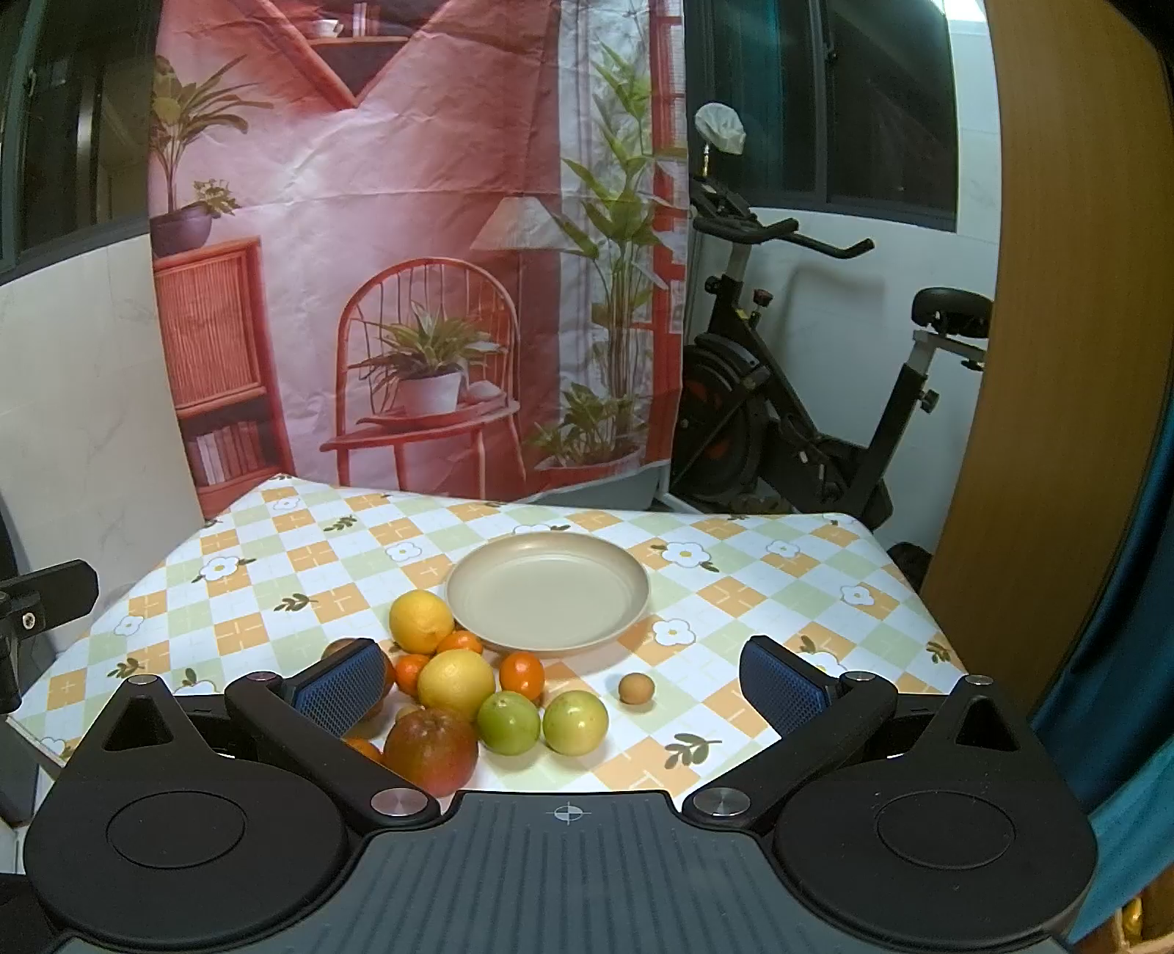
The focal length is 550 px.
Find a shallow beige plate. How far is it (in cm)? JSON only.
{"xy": [540, 591], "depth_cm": 55.1}
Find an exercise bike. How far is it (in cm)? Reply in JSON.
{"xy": [748, 432], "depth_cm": 144.7}
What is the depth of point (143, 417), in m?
0.995
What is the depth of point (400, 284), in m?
0.979
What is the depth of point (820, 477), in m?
1.229
